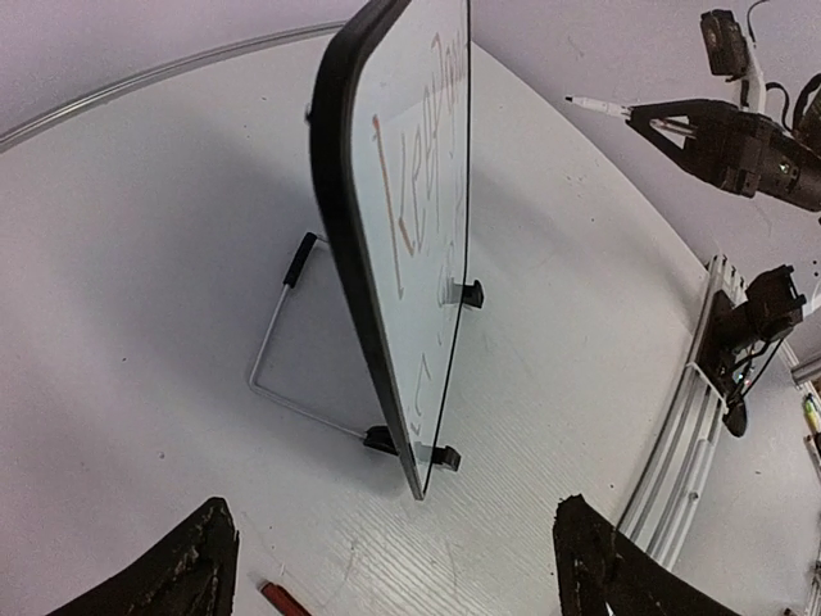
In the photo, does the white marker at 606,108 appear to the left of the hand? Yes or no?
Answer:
no
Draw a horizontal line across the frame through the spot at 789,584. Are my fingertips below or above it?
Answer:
above
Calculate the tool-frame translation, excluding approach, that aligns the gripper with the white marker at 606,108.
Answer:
right 16.0 centimetres, up 9.6 centimetres
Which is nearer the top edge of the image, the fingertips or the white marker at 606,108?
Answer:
the white marker at 606,108
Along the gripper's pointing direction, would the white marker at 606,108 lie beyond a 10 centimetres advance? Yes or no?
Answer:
yes
